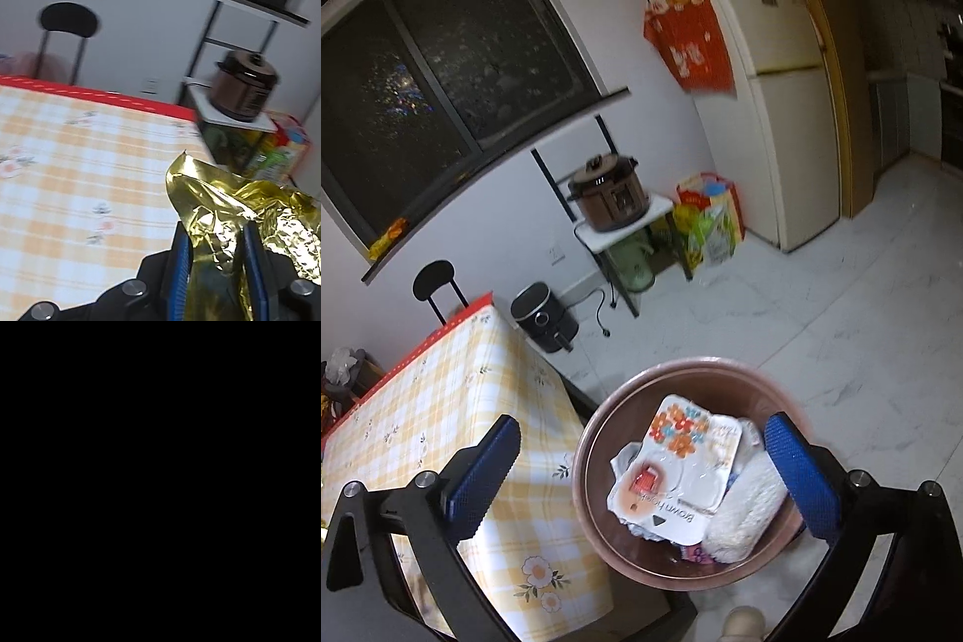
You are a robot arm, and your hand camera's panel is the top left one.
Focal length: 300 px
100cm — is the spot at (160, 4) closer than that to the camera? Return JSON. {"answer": false}
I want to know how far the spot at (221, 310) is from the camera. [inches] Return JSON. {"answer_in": 4.1}
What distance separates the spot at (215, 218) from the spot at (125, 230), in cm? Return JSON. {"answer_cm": 28.4}
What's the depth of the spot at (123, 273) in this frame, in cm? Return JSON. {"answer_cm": 34.4}
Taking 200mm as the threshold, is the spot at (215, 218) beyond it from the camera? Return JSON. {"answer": false}
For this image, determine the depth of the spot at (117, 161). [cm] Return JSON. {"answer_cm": 48.5}
